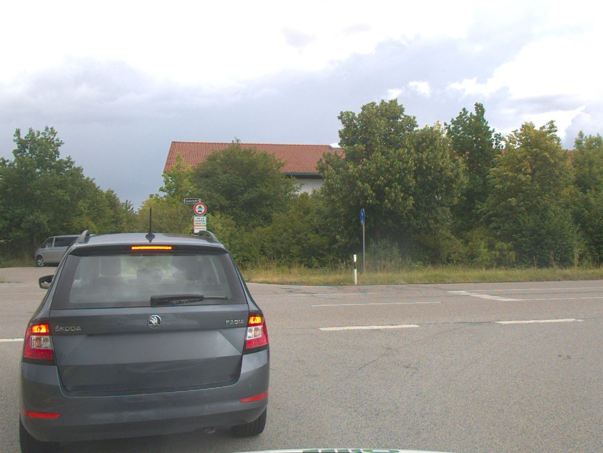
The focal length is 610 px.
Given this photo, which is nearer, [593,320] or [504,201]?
[593,320]

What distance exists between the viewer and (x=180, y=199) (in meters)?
41.4

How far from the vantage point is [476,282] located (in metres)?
21.1

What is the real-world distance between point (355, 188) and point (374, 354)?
22320 mm

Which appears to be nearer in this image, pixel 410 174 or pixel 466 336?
pixel 466 336

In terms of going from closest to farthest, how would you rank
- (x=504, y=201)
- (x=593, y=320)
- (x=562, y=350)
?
(x=562, y=350), (x=593, y=320), (x=504, y=201)

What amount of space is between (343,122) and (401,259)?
7.35m

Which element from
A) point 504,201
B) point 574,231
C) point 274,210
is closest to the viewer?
point 574,231

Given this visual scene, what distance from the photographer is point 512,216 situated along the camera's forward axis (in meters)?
33.2

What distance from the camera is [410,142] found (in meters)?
29.9

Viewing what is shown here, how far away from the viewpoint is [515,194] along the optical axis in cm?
3237

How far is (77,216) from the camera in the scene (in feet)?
177

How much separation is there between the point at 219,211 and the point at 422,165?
12.2 metres

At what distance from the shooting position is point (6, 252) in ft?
139

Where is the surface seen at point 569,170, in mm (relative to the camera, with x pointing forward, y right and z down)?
(31384, 13990, -2767)

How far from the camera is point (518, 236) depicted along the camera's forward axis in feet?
99.3

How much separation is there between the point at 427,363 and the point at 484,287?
12261 mm

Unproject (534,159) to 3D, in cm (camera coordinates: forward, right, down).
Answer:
(3207, 1242, -342)

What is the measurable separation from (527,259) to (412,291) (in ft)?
49.3

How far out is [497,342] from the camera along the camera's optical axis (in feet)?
27.2

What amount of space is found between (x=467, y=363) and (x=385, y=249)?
76.0ft

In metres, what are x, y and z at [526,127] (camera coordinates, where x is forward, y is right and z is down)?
(32.63, 12.18, -5.10)

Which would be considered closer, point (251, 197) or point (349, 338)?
point (349, 338)
